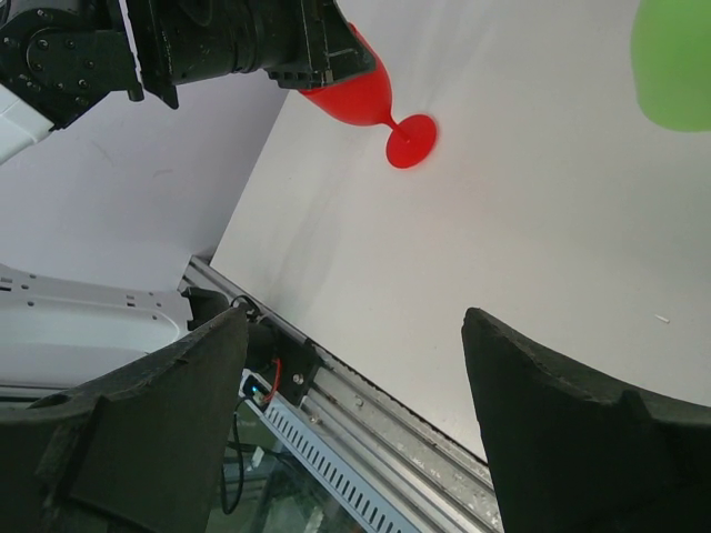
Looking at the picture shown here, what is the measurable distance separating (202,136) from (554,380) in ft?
2.60

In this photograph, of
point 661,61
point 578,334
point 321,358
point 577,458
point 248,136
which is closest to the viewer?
point 577,458

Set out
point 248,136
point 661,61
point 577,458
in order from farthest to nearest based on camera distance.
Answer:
point 248,136 → point 661,61 → point 577,458

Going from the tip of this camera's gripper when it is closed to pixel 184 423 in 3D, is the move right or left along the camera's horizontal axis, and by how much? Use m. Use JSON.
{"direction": "left", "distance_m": 0.036}

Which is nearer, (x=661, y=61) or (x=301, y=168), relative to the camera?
(x=661, y=61)

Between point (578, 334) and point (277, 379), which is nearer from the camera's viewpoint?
point (578, 334)

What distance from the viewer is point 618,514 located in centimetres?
6.6

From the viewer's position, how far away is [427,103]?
1.844 feet

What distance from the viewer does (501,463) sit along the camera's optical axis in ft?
0.36

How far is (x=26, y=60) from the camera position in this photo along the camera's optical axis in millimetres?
252

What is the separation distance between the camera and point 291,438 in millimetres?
545

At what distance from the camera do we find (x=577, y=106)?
1.426 ft

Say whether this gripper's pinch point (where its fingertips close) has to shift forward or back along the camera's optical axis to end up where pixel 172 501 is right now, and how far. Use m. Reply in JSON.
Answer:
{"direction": "back", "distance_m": 0.061}

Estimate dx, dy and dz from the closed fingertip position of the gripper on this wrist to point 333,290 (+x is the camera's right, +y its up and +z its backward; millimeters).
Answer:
(-31, -15, -424)

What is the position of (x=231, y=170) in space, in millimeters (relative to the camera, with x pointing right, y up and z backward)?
(-242, 182, -823)

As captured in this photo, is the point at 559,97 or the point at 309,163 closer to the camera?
the point at 559,97

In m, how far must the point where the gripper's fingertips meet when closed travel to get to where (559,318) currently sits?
0.30

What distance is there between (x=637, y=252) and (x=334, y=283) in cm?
34.2

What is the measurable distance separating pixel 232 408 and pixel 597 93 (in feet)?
1.49

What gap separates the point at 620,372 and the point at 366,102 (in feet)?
1.12

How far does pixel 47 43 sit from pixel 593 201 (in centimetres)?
43.1

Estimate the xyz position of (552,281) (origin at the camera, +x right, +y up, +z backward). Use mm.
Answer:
(180, -14, -402)

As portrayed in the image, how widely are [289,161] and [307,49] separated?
0.38 m

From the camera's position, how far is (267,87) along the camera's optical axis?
2.677 feet

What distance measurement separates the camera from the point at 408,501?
1.404 ft

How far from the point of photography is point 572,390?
80mm

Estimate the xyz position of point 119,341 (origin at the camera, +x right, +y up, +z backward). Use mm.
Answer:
(-250, -78, -449)
